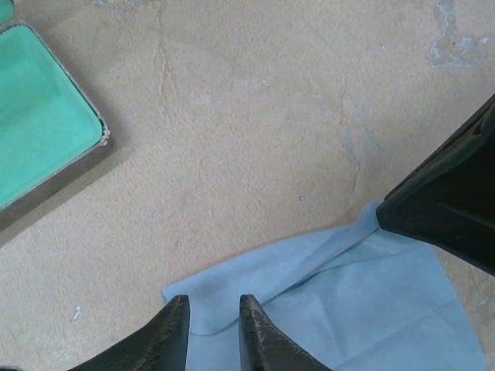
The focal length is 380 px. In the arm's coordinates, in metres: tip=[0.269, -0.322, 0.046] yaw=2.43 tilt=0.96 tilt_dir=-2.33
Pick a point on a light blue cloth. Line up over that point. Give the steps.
Light blue cloth: pixel (362, 294)
Going straight down, the gripper lands at: (211, 301)
Error right in the picture: about 0.073 m
Error up in the picture: about 0.004 m
Picture right, in the arm's axes = (cos(yaw), sin(yaw)) = (cos(2.43), sin(2.43)) = (-0.757, 0.653)
Picture up, in the arm's axes = (-sin(yaw), cos(yaw)) = (-0.653, -0.757)
Move = error right * picture right + error up * picture up = 0.073 * (-0.757, 0.653) + 0.004 * (-0.653, -0.757) = (-0.058, 0.045) m
Goal = tip + move = (0.269, -0.322) + (-0.058, 0.045) = (0.211, -0.277) m
Distance to move = sqrt((-0.058)^2 + 0.045^2) = 0.073 m
Lined up already (within 0.02 m)? 0.073 >= 0.02, so no
